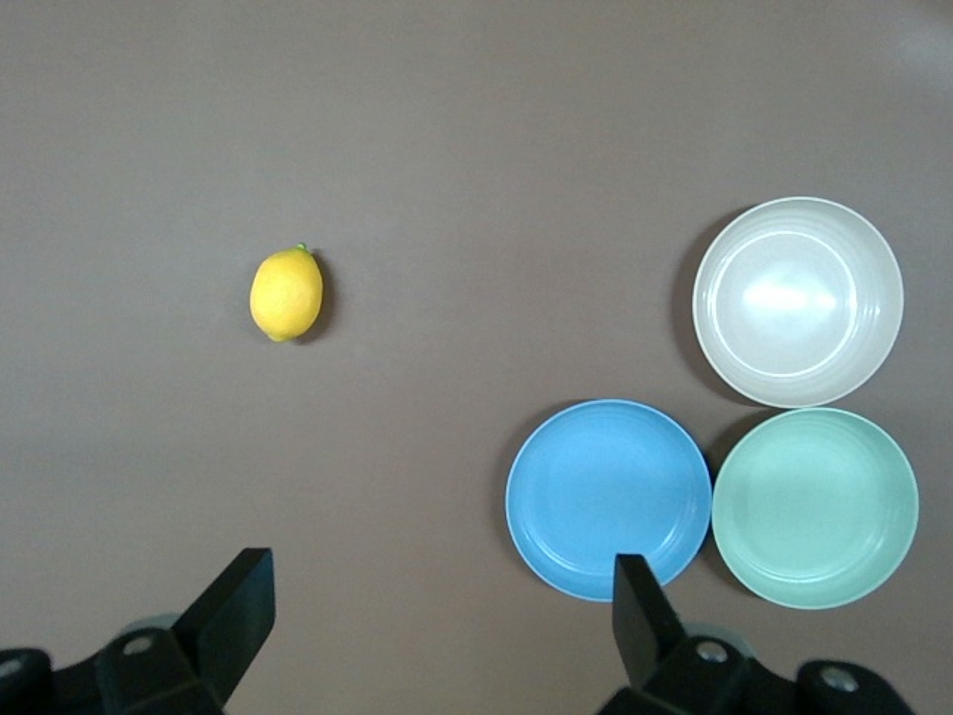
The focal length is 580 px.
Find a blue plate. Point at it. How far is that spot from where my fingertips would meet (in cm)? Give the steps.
Where the fingertips would meet: pixel (444, 582), depth ≈ 16.4 cm
Blue plate: pixel (611, 480), depth ≈ 56.9 cm
Forward = object depth - fingertip depth = 56.9 - 16.4 = 40.5 cm
Right of the fingertips ≈ 13.8 cm
Down from the fingertips ≈ 5.2 cm
Straight-line distance = sqrt(forward^2 + right^2 + down^2) = sqrt(40.5^2 + 13.8^2 + 5.2^2) = 43.1 cm
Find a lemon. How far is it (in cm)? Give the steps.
Pixel: (289, 283)
Opposite edges: (272, 253), (299, 334)
Size in the image = sqrt((299 - 272)^2 + (334 - 253)^2) = 85 px
Physical size ≈ 7.5 cm
Distance from the camera = focal length * physical size / size in the image = 580 * 7.5 / 85 = 51.2 cm
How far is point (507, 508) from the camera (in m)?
0.554
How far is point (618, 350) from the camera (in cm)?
56.7
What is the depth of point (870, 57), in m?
0.547
